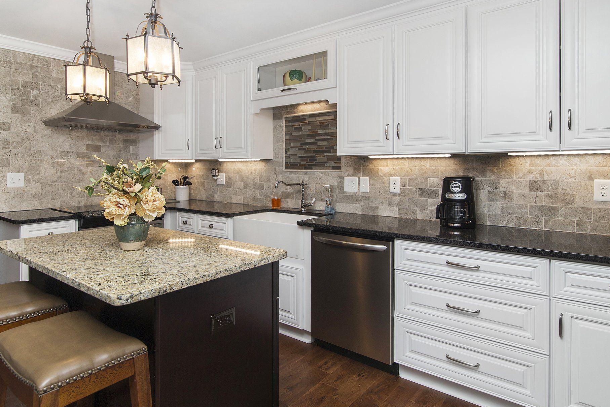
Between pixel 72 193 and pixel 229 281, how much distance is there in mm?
3016

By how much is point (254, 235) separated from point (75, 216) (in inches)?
61.8

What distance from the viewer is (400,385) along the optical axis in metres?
2.35

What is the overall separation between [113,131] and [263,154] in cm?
174

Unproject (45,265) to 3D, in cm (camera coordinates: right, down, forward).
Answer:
(-98, 24, 137)

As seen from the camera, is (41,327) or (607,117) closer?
(41,327)

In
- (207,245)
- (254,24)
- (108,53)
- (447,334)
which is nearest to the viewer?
(207,245)

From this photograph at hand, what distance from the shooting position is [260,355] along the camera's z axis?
1681 millimetres

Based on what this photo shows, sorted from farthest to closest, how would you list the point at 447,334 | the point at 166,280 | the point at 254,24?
the point at 254,24, the point at 447,334, the point at 166,280

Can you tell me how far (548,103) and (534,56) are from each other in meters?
0.28

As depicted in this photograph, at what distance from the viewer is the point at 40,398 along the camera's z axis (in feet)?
3.30

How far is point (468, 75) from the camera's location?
93.9 inches

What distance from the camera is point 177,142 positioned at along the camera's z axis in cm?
405

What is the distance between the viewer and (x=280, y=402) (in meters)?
2.11

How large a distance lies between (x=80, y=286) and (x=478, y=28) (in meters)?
2.49

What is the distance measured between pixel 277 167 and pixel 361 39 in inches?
55.9

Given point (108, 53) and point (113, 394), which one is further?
point (108, 53)

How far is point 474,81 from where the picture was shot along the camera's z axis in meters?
2.36

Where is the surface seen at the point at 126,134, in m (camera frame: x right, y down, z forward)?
(-2.02, -0.78, 4.13)

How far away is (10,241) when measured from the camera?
1869mm

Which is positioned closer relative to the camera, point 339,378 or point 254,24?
point 339,378

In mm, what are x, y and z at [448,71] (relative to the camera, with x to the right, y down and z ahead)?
(888, -822, 2442)

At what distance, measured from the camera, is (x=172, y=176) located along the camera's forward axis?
179 inches
